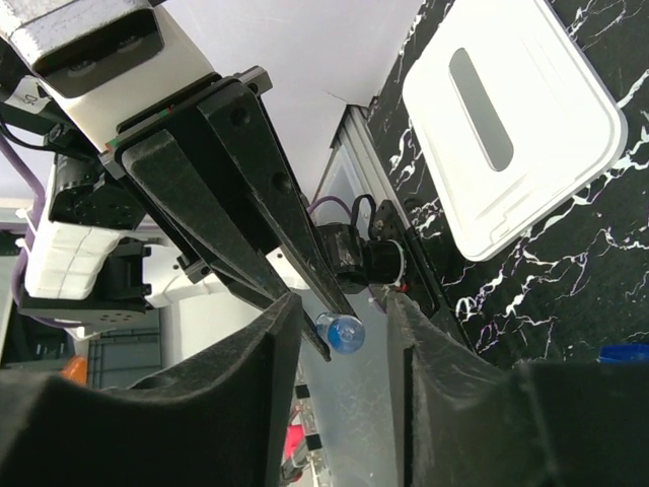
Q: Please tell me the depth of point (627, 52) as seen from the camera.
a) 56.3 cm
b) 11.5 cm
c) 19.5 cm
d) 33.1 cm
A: d
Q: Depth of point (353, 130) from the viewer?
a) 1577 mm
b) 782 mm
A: b
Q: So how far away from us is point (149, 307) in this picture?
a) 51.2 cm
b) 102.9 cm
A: a
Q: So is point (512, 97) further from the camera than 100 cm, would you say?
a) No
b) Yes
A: a
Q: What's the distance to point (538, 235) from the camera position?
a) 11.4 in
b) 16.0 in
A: b
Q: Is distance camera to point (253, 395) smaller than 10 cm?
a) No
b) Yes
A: b
